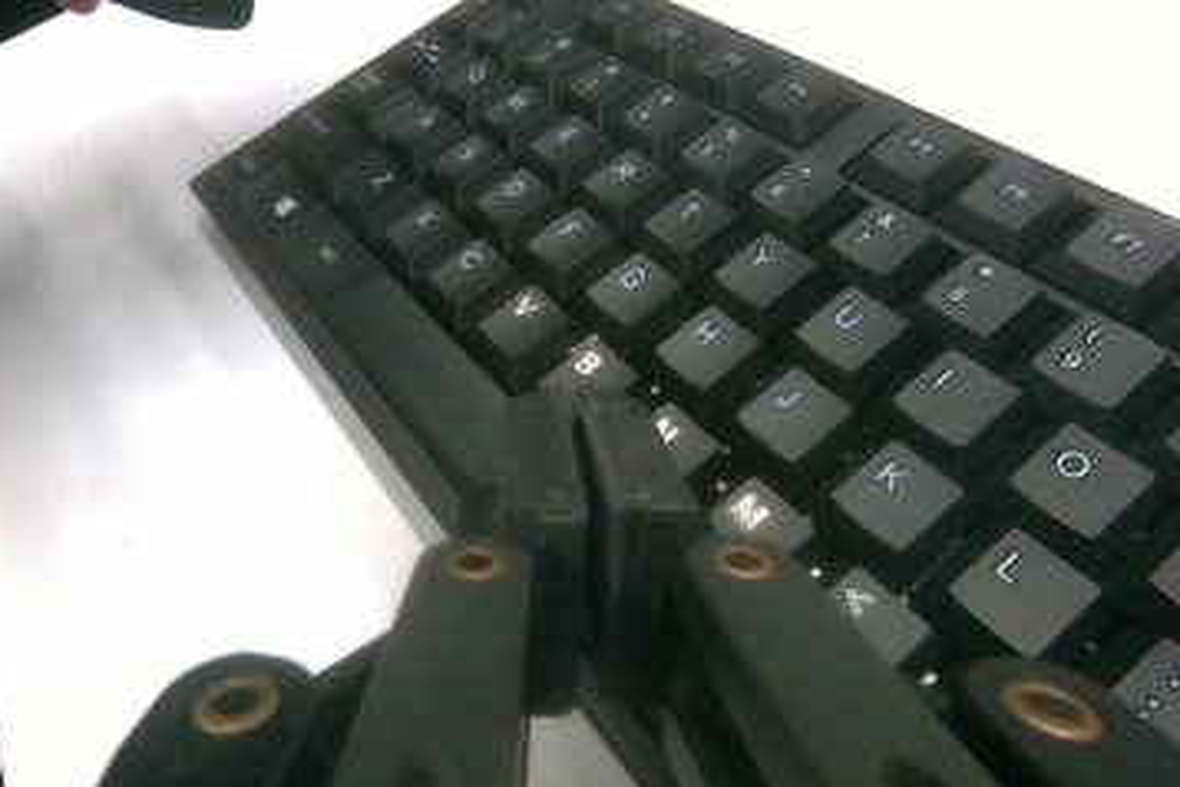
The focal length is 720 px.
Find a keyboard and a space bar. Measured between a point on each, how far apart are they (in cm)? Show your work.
Keyboard: pixel (590, 196), depth ~ 15.2 cm
Space bar: pixel (441, 391), depth ~ 13.5 cm
Difference in the image plane ~ 5.1 cm
Depth difference = 15.2 - 13.5 = 1.7 cm
Straight-line distance = sqrt(difference in the image plane**2 + depth difference**2) = sqrt(5.1**2 + 1.7**2) = 5.4 cm
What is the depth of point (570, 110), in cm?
17.3
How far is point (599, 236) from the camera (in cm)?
14.4
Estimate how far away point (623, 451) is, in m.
0.082
